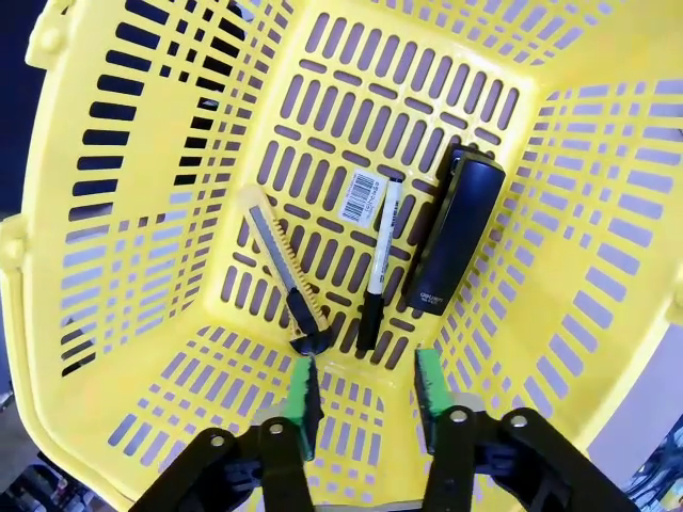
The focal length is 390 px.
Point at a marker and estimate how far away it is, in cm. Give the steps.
Location: (374, 308)
Edges: (366, 349), (396, 179)
Size in pixels = sqrt((396 - 366)^2 + (349 - 179)^2) = 173 px
Actual size: about 13.3 cm
Depth = focal length * actual size / size in pixels = 390 * 13.3 / 173 = 30.0 cm
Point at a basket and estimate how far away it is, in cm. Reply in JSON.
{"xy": [147, 320], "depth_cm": 24.4}
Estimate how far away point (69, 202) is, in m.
0.14
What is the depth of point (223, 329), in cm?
31.2
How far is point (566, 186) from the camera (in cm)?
18.4
